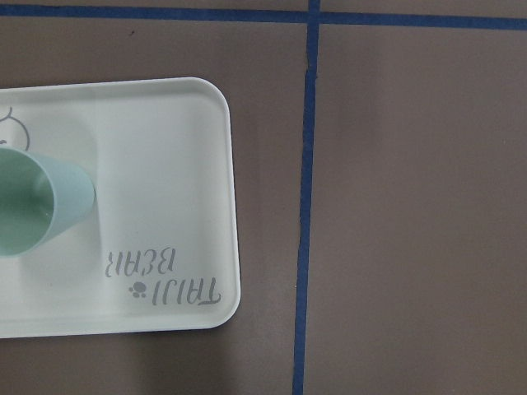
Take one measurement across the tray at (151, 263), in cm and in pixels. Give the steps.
Actual span: about 22.4 cm
Edges: (109, 83), (121, 332)
Span in pixels = sqrt((121 - 109)^2 + (332 - 83)^2) = 249 px
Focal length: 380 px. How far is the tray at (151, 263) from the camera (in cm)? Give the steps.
Distance from the camera = focal length * actual span / span in pixels = 380 * 22.4 / 249 = 34.2 cm
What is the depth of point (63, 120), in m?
0.339
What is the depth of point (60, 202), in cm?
27.1
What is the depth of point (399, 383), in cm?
35.9
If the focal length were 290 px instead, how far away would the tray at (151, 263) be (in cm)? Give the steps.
Distance from the camera = focal length * actual span / span in pixels = 290 * 22.4 / 249 = 26.1 cm
